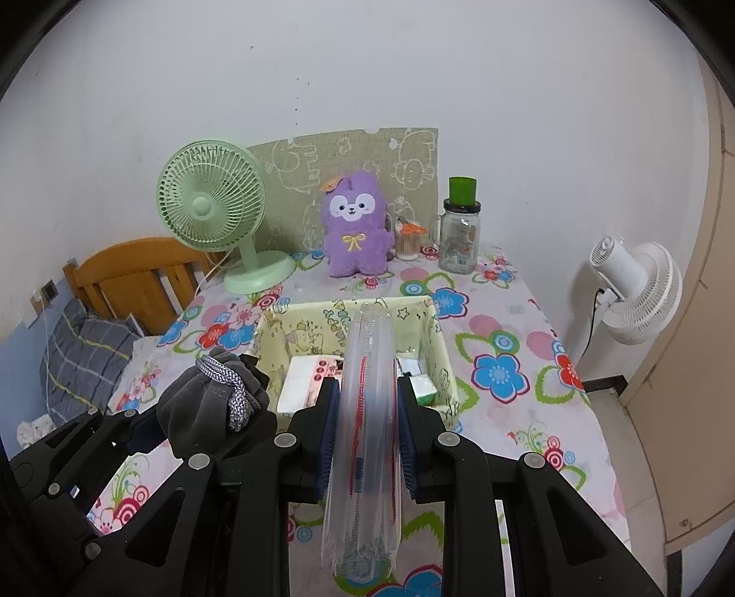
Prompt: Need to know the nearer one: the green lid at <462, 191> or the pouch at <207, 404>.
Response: Looks like the pouch.

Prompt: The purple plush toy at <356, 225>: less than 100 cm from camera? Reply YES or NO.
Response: YES.

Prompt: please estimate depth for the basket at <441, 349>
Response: Somewhere near 24.8 cm.

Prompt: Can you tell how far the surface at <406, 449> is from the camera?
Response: It's 8.1 cm away.

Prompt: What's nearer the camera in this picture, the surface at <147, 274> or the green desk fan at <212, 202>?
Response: That's the green desk fan at <212, 202>.

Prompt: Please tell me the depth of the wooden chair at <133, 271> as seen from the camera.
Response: Approximately 70.2 cm.

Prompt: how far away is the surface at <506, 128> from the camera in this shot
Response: The depth is 46.4 cm.

